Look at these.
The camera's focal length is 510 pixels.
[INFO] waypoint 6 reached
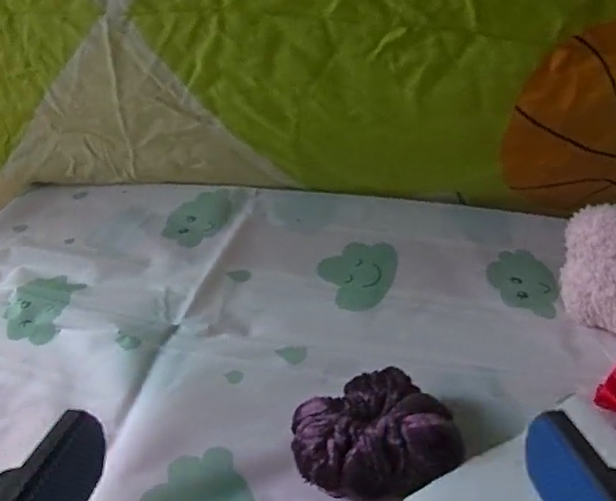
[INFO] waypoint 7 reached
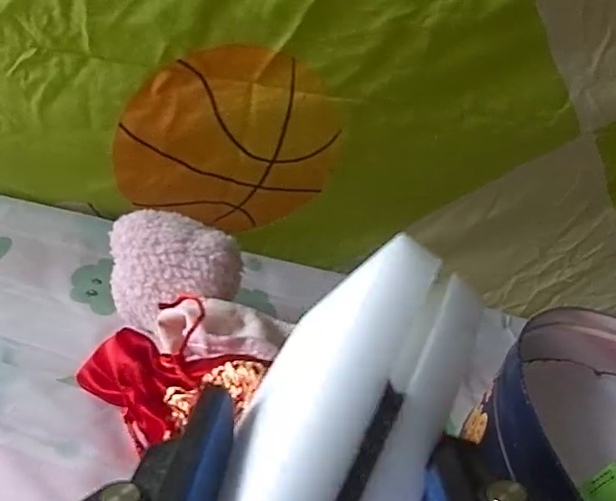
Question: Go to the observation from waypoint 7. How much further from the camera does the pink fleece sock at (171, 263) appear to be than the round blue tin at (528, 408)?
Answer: about 2.2 inches

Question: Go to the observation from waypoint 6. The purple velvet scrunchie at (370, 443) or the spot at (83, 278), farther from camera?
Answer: the spot at (83, 278)

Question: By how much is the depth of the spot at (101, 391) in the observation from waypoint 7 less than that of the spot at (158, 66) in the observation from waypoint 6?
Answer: 3.5 inches

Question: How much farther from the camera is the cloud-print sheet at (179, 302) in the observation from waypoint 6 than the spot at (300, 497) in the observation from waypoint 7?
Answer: 7.4 inches

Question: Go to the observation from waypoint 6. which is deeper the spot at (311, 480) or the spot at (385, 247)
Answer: the spot at (385, 247)

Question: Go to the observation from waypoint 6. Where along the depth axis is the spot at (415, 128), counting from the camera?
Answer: about 11.7 inches

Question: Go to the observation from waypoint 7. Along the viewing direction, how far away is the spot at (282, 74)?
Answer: about 11.8 inches

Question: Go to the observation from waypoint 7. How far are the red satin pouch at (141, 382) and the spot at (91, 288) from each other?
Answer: about 4.7 inches

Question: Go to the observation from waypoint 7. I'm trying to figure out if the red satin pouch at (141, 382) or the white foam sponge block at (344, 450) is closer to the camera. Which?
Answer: the white foam sponge block

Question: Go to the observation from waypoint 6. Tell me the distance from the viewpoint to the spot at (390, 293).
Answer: about 10.8 inches

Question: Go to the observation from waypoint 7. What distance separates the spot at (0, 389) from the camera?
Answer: about 7.9 inches

